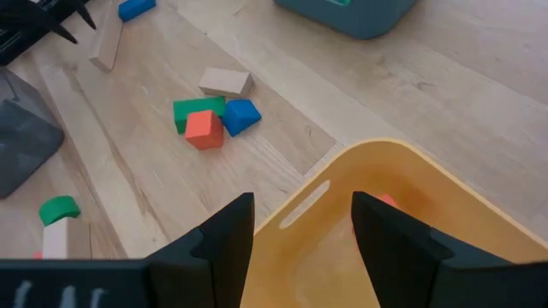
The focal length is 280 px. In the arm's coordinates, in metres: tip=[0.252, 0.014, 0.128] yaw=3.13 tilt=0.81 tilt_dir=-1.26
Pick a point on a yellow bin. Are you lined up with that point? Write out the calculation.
Yellow bin: at (306, 274)
Spot straight below the gripper: (339, 239)
Gap right in the image: about -0.029 m
Gap up in the image: about -0.027 m
Image right, in the arm's axes = (cos(yaw), sin(yaw)) = (cos(3.13), sin(3.13)) = (-1.000, 0.012)
Image up, in the arm's axes = (-sin(yaw), cos(yaw)) = (-0.012, -1.000)
Move = gap right * image right + gap up * image up = -0.029 * (-1.000, 0.012) + (-0.027) * (-0.012, -1.000) = (0.029, 0.027) m
New position = tip + move = (0.252, 0.014) + (0.029, 0.027) = (0.281, 0.041) m
Length of the move = sqrt(0.029^2 + 0.027^2) = 0.040 m
Lined up (within 0.02 m)? 0.040 >= 0.02, so no
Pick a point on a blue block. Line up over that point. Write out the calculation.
Blue block: at (241, 116)
Spot straight below the gripper: (339, 239)
Gap right in the image: about -0.089 m
Gap up in the image: about 0.125 m
Image right, in the arm's axes = (cos(yaw), sin(yaw)) = (cos(3.13), sin(3.13)) = (-1.000, 0.012)
Image up, in the arm's axes = (-sin(yaw), cos(yaw)) = (-0.012, -1.000)
Move = gap right * image right + gap up * image up = -0.089 * (-1.000, 0.012) + 0.125 * (-0.012, -1.000) = (0.087, -0.126) m
New position = tip + move = (0.252, 0.014) + (0.087, -0.126) = (0.339, -0.112) m
Length of the move = sqrt(0.087^2 + (-0.126)^2) = 0.153 m
Lined up before moving (within 0.02 m)? 0.153 >= 0.02, so no
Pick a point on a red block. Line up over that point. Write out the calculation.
Red block: at (204, 132)
Spot straight below the gripper: (339, 239)
Gap right in the image: about -0.124 m
Gap up in the image: about 0.106 m
Image right, in the arm's axes = (cos(yaw), sin(yaw)) = (cos(3.13), sin(3.13)) = (-1.000, 0.012)
Image up, in the arm's axes = (-sin(yaw), cos(yaw)) = (-0.012, -1.000)
Move = gap right * image right + gap up * image up = -0.124 * (-1.000, 0.012) + 0.106 * (-0.012, -1.000) = (0.123, -0.107) m
New position = tip + move = (0.252, 0.014) + (0.123, -0.107) = (0.375, -0.093) m
Length of the move = sqrt(0.123^2 + (-0.107)^2) = 0.163 m
Lined up before moving (within 0.02 m)? 0.163 >= 0.02, so no
